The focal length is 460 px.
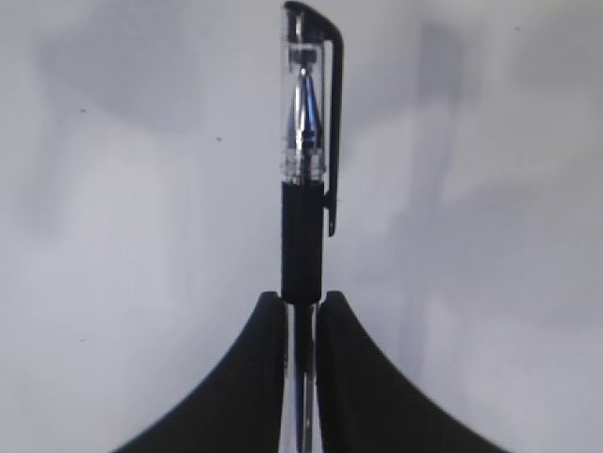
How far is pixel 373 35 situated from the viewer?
0.166 metres

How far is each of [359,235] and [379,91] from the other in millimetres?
56

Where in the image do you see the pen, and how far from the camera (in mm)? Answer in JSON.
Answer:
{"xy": [305, 189], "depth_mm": 103}

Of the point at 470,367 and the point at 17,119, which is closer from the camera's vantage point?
the point at 17,119

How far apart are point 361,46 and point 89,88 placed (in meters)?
0.098

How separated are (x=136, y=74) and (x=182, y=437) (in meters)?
0.136

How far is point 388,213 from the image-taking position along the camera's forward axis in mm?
183

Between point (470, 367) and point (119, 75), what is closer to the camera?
point (119, 75)

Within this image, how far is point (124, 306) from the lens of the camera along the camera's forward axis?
0.611ft

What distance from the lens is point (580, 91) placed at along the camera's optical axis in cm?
17.6

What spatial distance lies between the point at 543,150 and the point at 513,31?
1.82 inches

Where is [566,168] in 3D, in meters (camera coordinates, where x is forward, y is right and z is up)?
(0.183, 0.103, 0.016)

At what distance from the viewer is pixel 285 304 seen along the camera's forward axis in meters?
0.107

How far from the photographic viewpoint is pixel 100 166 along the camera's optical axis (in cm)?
17.3

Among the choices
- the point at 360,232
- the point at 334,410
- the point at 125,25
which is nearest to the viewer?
the point at 334,410

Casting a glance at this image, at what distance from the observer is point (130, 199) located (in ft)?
0.578

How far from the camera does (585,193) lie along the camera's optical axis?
0.186m

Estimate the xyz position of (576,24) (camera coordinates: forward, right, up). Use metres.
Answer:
(0.170, 0.099, 0.067)
